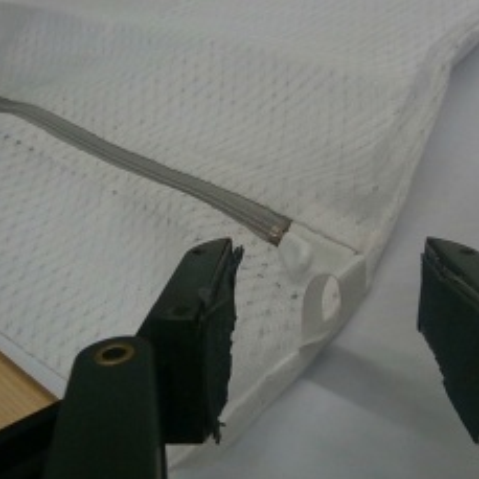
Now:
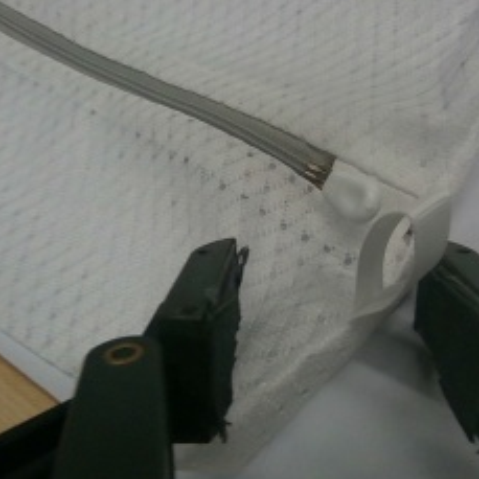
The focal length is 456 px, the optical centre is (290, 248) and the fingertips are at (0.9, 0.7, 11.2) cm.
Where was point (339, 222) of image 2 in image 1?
[289, 272]
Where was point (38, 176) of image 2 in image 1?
[73, 242]
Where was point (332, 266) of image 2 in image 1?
[285, 304]
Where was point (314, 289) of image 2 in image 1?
[272, 321]
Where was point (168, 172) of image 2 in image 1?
[165, 235]
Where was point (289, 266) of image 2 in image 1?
[254, 302]
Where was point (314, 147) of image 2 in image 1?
[276, 213]
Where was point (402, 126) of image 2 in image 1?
[341, 194]
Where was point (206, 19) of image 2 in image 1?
[202, 118]
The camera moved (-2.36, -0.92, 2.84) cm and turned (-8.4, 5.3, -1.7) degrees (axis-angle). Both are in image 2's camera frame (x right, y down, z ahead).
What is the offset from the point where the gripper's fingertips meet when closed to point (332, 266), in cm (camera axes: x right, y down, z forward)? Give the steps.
In image 1: (285, 304)
Lens distortion: small
Corrected for the turn = (285, 304) rotated by (8.4, -5.3, 1.7) degrees = (242, 236)
Shift in x = 242 − 332 = -90 px
Pixels from centre = 242 − 290 = -48 px
Depth = (focal length × move right − pixels from centre × move ahead) / shift = (456 × (-2.36) − (-48) × 2.84) / (-90) = (-1076.16 − (-136.32)) / (-90) = -939.84 / (-90) = 10.4 cm
Right of the camera = (x − centre x) × depth / focal length = (332 − 290) × 10.4 / 456 = 1.0 cm
Down from the camera = (y − centre y) × depth / focal length = (266 − 248) × 10.4 / 456 = 0.4 cm
Offset = (right, down, depth) − fingertips = (1.0, 0.4, 10.4) − (0.9, 0.7, 11.2) = (0.1, -0.3, -0.8) cm
Between the fingers? yes
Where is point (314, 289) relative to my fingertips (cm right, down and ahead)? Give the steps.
In image 1: (272, 321)
Lens distortion: small
Corrected for the turn = (272, 321) rotated by (8.4, -5.3, 1.7) degrees = (229, 253)
Shift in x = 229 − 314 = -85 px
Pixels from centre = 229 − 290 = -61 px
Depth = (focal length × move right − pixels from centre × move ahead) / shift = (456 × (-2.36) − (-61) × 2.84) / (-85) = (-1076.16 − (-173.24)) / (-85) = -902.92 / (-85) = 10.6 cm
Right of the camera = (x − centre x) × depth / focal length = (314 − 290) × 10.6 / 456 = 0.6 cm
Down from the camera = (y − centre y) × depth / focal length = (289 − 248) × 10.6 / 456 = 1.0 cm
Offset = (right, down, depth) − fingertips = (0.6, 1.0, 10.6) − (0.9, 0.7, 11.2) = (-0.3, 0.3, -0.6) cm
Between the fingers? yes
